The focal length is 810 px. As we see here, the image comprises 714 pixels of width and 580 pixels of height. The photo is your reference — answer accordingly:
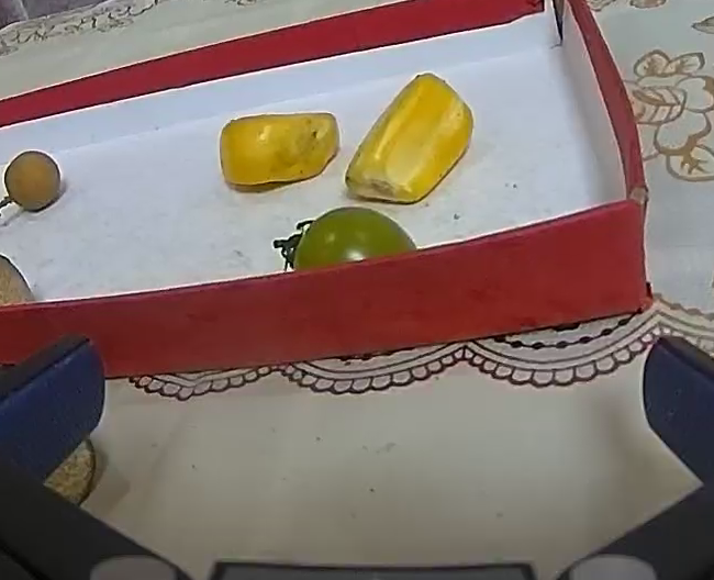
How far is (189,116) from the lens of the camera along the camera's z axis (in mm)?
385

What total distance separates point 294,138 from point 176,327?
10.8 cm

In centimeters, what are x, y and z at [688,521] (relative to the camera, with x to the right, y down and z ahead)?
(2.9, 2.2, 6.8)

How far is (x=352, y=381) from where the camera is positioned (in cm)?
21.9

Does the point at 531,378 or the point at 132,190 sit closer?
the point at 531,378

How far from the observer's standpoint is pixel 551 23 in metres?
0.342

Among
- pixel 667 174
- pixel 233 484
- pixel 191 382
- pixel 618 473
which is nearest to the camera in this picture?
pixel 618 473

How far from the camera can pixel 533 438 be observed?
187 mm

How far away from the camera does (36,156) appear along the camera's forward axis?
1.119ft

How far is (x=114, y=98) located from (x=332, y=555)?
286mm

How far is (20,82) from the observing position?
0.550 meters

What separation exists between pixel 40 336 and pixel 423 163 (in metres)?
0.138

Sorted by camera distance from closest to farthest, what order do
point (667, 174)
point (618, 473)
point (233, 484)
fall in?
point (618, 473) < point (233, 484) < point (667, 174)

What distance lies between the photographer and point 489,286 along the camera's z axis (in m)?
0.203

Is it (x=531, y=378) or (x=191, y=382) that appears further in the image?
(x=191, y=382)

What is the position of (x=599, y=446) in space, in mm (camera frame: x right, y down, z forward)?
(54, 37, 179)

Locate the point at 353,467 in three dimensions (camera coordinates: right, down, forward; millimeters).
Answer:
(-1, 43, 195)

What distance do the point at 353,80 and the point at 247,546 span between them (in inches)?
9.53

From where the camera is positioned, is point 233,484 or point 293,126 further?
point 293,126

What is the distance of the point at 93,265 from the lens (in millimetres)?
300

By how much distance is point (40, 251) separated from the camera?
31.9 centimetres

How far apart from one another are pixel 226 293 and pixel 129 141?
0.208 m

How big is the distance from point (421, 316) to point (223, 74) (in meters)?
0.212
